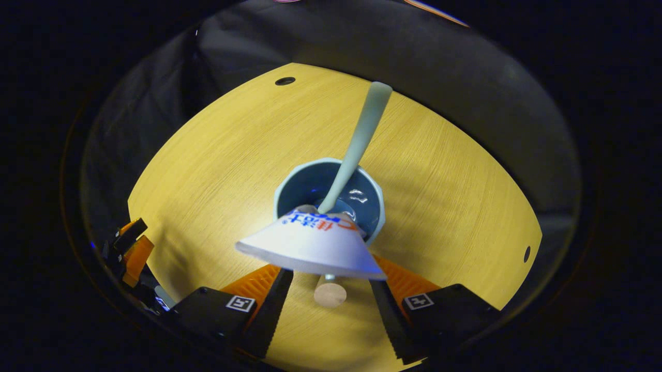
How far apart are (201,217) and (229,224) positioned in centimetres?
6.8

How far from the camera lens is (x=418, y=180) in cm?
24.7

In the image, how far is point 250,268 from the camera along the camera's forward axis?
20.0 cm

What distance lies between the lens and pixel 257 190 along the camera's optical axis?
0.243 m

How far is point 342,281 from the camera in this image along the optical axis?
19.4cm

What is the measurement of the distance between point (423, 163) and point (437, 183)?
0.154ft

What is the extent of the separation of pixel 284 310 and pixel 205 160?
340 millimetres

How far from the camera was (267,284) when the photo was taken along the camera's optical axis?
0.276 ft

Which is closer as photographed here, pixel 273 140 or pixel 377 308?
pixel 377 308

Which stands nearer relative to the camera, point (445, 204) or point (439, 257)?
point (439, 257)

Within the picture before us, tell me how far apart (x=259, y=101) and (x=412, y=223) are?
436 mm

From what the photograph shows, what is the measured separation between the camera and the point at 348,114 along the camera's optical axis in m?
0.298

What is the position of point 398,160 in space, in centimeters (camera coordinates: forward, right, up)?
(26.0, 11.3, 5.8)

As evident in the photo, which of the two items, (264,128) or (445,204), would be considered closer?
(445,204)

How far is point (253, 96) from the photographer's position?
13.06 inches

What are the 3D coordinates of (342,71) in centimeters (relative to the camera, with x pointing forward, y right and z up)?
(36.7, 3.3, 39.7)

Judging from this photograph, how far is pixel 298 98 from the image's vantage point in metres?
0.320

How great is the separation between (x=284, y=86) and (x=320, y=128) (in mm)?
219

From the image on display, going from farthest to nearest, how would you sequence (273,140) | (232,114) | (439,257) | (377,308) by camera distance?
1. (232,114)
2. (273,140)
3. (439,257)
4. (377,308)

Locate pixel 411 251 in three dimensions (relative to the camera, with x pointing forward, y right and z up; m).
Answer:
(0.209, 0.117, -0.099)

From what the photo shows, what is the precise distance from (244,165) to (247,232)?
0.129 metres

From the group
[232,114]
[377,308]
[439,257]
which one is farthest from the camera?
[232,114]

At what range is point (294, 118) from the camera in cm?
29.5
